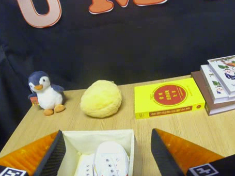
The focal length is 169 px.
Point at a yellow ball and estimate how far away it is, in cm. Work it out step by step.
Position in the image: (101, 98)
Opposite edges: (81, 96), (122, 101)
Size in the image = √((122 − 81)² + (101 − 96)²) = 41 px
Real size ≈ 15.3 cm
Distance from the camera = focal length × real size ÷ size in the image = 169 × 15.3 ÷ 41 = 63.1 cm
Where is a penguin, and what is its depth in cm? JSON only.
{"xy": [46, 93], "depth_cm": 70.0}
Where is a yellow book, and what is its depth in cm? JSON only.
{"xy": [167, 99], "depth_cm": 57.7}
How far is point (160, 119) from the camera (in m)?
0.539
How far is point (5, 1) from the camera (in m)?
0.790
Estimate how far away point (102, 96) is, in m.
0.602
